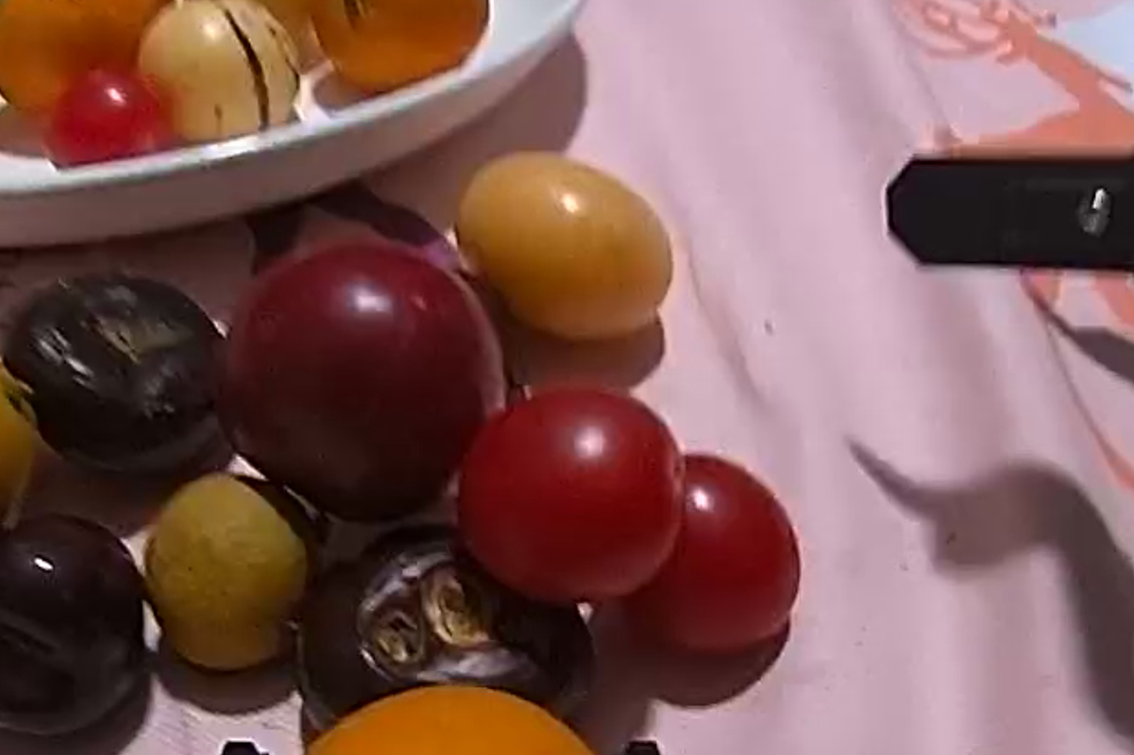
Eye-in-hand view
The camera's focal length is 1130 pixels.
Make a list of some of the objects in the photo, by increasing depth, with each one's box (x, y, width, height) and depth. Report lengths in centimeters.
1. red cherry tomato: [457, 388, 225, 215], 13.8 cm
2. dark brown chestnut: [298, 526, 296, 200], 15.0 cm
3. red cherry tomato: [627, 455, 174, 199], 15.6 cm
4. dark brown chestnut: [2, 272, 221, 203], 18.0 cm
5. red cherry tomato: [44, 66, 133, 100], 23.2 cm

